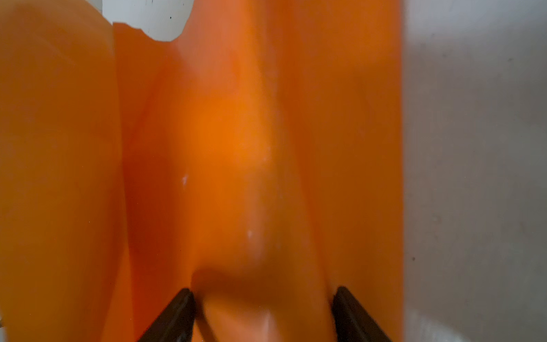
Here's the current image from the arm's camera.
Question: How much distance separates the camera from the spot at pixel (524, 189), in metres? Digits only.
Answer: 0.083

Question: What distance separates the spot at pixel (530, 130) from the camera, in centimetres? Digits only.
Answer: 8.0

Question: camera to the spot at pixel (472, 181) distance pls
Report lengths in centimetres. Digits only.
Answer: 9.2

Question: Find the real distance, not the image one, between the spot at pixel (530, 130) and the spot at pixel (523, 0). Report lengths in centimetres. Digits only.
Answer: 4.0

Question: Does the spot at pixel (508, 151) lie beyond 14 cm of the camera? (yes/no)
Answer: No.

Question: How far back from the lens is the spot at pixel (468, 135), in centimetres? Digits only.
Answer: 9.1

